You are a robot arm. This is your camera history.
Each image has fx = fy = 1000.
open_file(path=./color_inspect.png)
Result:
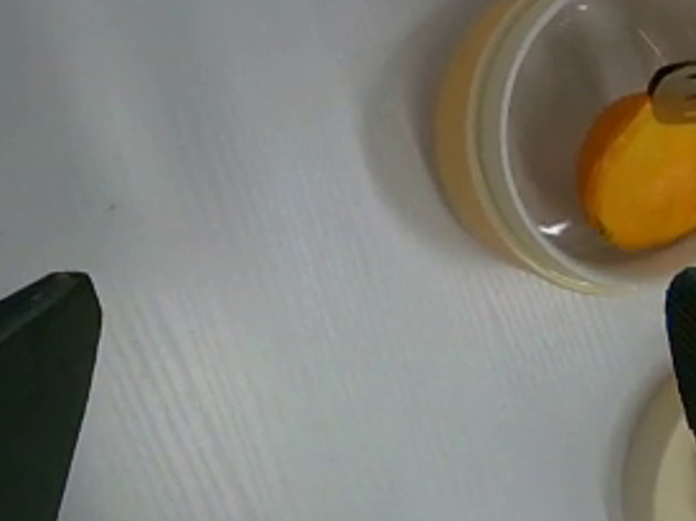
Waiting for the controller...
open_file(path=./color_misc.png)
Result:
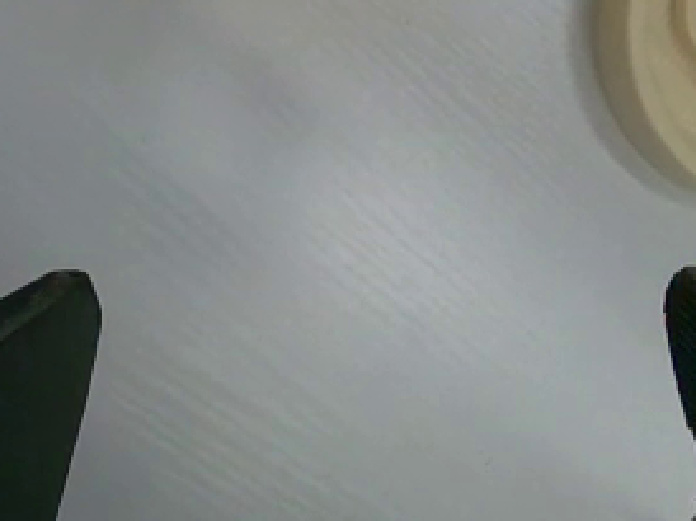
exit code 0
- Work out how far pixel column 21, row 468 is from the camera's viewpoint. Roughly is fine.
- 5 in
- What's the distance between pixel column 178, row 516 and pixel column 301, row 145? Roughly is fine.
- 5 in
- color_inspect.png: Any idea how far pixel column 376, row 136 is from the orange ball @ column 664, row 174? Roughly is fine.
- 4 in
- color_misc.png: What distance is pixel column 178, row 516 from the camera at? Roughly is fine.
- 12 in
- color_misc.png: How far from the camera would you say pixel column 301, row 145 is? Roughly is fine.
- 12 in
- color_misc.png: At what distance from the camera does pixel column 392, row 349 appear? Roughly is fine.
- 12 in
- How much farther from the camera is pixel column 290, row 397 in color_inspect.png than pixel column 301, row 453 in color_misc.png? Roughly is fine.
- 2 in
